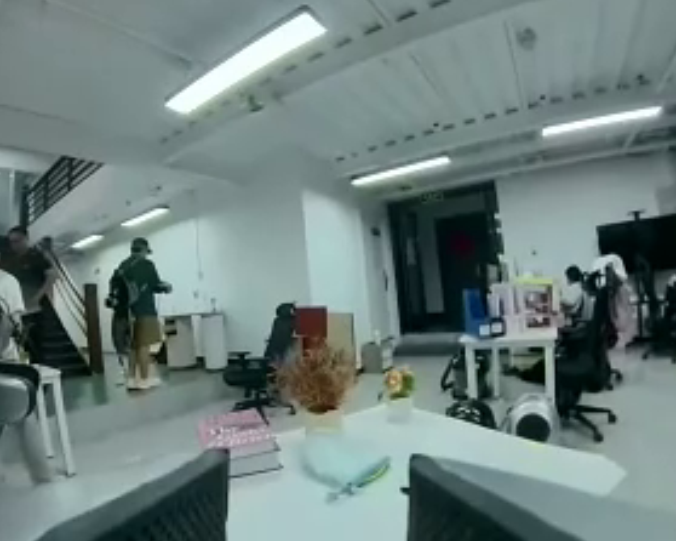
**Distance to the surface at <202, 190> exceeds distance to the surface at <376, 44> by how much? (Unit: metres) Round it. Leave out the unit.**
2.7

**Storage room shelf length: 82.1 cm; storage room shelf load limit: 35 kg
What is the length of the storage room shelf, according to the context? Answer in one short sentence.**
The storage room shelf is 82.1 cm long.

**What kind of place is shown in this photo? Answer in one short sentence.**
It is an open office with white walls, desks and office chairs.

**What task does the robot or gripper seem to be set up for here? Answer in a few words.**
Handling items on a table

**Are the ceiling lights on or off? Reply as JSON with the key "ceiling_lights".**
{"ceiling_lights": "on"}

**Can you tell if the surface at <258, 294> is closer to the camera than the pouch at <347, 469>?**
nope

